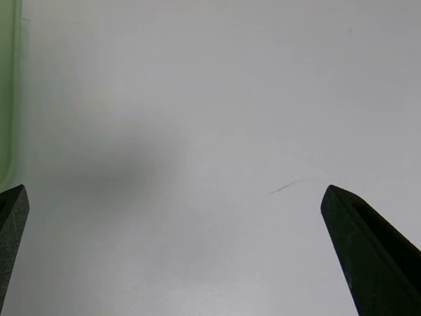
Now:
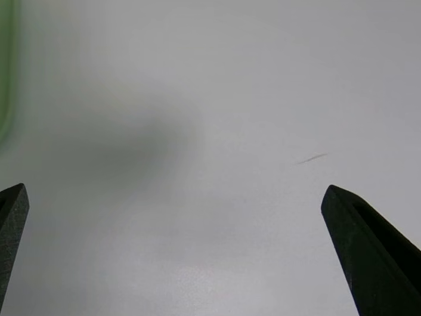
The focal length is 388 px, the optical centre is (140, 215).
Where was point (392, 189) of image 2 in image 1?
hidden
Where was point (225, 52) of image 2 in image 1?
[197, 99]
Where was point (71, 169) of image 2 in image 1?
[68, 208]
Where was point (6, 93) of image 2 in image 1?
[9, 146]
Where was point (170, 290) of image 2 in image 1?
[163, 313]
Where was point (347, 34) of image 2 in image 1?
[304, 78]
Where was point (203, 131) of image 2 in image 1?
[183, 168]
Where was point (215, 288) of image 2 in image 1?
[204, 310]
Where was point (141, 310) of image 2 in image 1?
out of view
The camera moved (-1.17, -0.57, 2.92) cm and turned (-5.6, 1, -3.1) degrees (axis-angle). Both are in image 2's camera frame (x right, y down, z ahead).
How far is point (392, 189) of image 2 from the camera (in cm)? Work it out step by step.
Match in image 1: hidden, so can't triangulate
Depth ≈ 26.5 cm
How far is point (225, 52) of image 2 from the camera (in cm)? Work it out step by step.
Match in image 1: (197, 99)
Lens distortion: small
Without the rotation = (197, 99) rotated by (5.6, -1, 3.1) degrees = (199, 60)
Parallax in x = 199 - 225 = -26 px
Pixels from centre = 199 - 140 = 59 px
Depth = (focal length × move right - pixels from centre × move ahead) / parallax = (388 × (-1.17) - 59 × 2.92) / (-26) = (-453.96 - 172.28) / (-26) = -626.24 / (-26) = 24.1 cm
